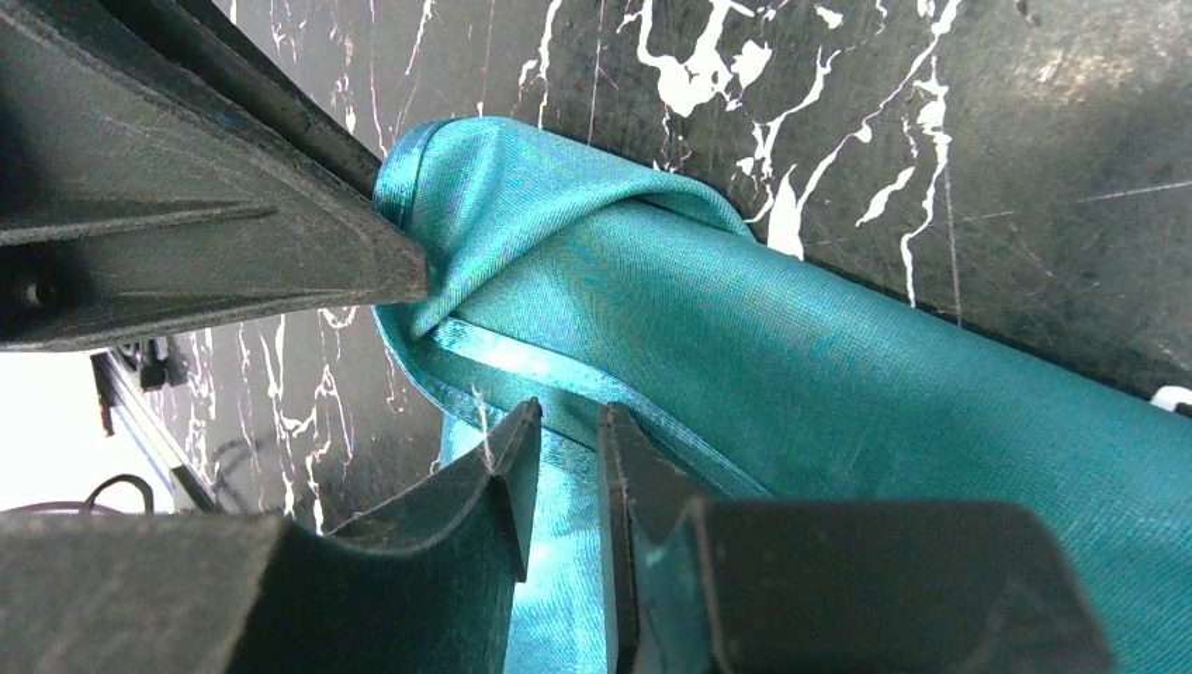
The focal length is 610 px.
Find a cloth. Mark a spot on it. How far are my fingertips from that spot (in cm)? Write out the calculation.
Where the fingertips would meet: pixel (564, 415), depth ~ 14.9 cm
Cloth: pixel (817, 393), depth ~ 10.8 cm
Forward = object depth - fingertip depth = 10.8 - 14.9 = -4.1 cm
Right of the fingertips ~ 4.7 cm
Down from the fingertips ~ -0.9 cm
Total distance = sqrt(forward**2 + right**2 + down**2) = sqrt((-4.1)**2 + 4.7**2 + (-0.9)**2) = 6.3 cm
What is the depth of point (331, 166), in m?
0.136
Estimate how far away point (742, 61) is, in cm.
11.4
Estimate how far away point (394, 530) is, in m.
0.071
